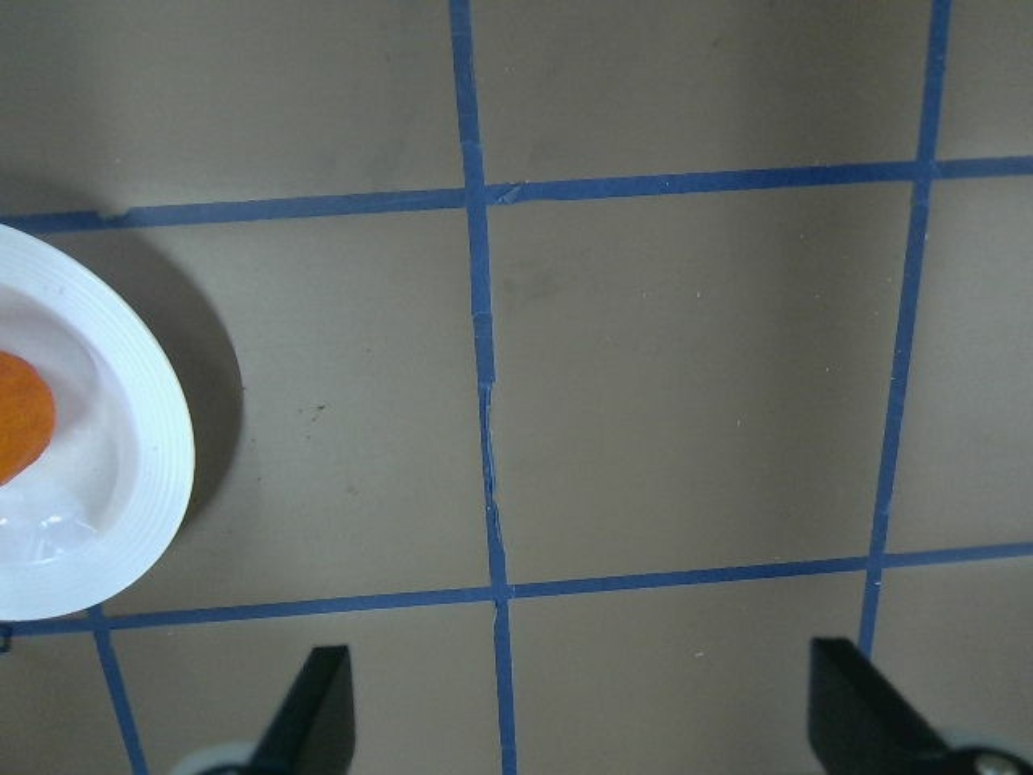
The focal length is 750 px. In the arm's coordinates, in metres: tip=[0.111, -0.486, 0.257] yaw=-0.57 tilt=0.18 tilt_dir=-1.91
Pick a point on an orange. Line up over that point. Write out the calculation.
Orange: at (26, 399)
Where the gripper would land: (521, 364)
Error right in the image: about -0.251 m
Error up in the image: about -0.004 m
Image right, in the arm's axes = (cos(yaw), sin(yaw)) = (cos(-0.57), sin(-0.57)) = (0.842, -0.540)
Image up, in the arm's axes = (-sin(yaw), cos(yaw)) = (0.540, 0.842)
Move = error right * image right + error up * image up = -0.251 * (0.842, -0.540) + (-0.004) * (0.540, 0.842) = (-0.214, 0.132) m
Target = tip + move = (0.111, -0.486) + (-0.214, 0.132) = (-0.103, -0.354) m
Length of the move = sqrt((-0.214)^2 + 0.132^2) = 0.251 m
Lined up before the move (within 0.02 m)? 0.251 >= 0.02, so no
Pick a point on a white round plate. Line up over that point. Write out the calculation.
White round plate: at (91, 515)
Where the gripper would land: (521, 364)
Error right in the image: about -0.240 m
Error up in the image: about -0.077 m
Image right, in the arm's axes = (cos(yaw), sin(yaw)) = (cos(-0.57), sin(-0.57)) = (0.842, -0.540)
Image up, in the arm's axes = (-sin(yaw), cos(yaw)) = (0.540, 0.842)
Move = error right * image right + error up * image up = -0.240 * (0.842, -0.540) + (-0.077) * (0.540, 0.842) = (-0.244, 0.065) m
Target = tip + move = (0.111, -0.486) + (-0.244, 0.065) = (-0.133, -0.421) m
Length of the move = sqrt((-0.244)^2 + 0.065^2) = 0.253 m
Lined up before the move (within 0.02 m)? 0.253 >= 0.02, so no
